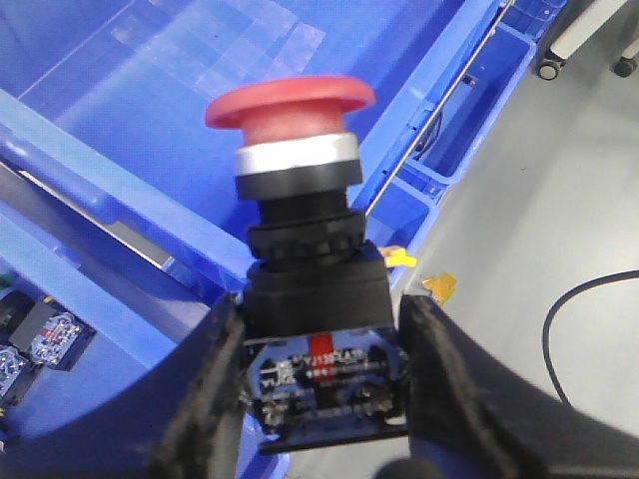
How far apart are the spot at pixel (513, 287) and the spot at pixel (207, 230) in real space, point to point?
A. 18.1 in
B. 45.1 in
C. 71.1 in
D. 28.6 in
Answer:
B. 45.1 in
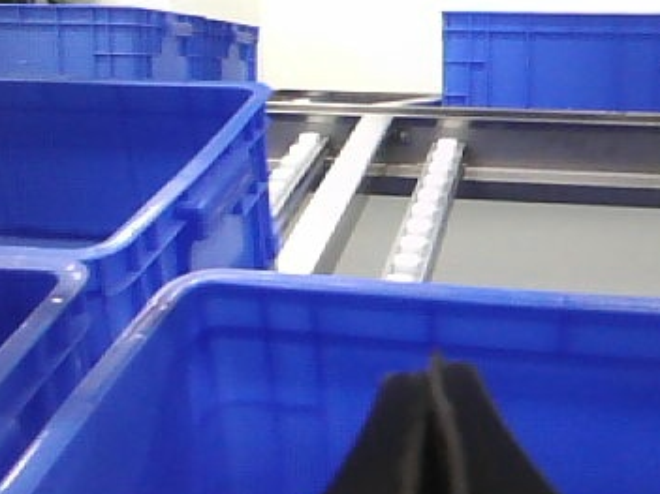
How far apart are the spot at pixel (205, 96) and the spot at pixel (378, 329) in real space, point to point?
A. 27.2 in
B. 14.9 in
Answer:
B. 14.9 in
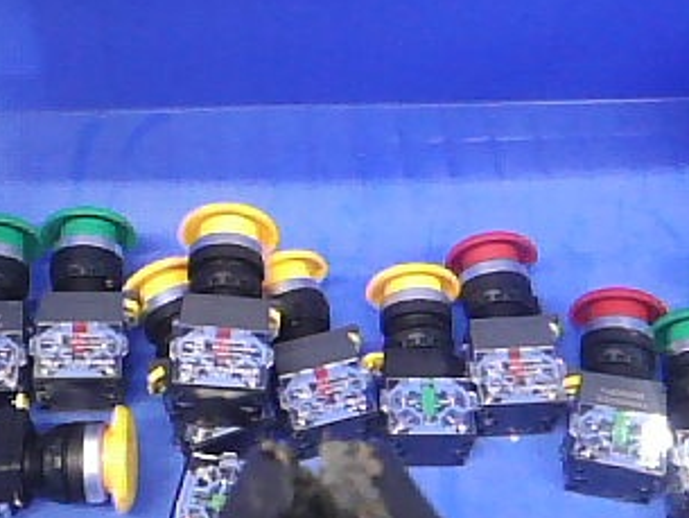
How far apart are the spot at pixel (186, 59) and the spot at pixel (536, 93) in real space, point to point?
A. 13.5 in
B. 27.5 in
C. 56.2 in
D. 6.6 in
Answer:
D. 6.6 in
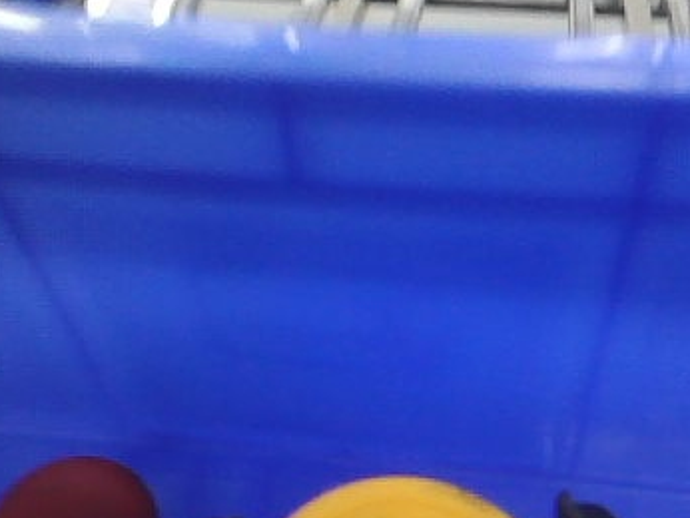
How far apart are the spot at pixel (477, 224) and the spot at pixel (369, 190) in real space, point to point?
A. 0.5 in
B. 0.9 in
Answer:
B. 0.9 in
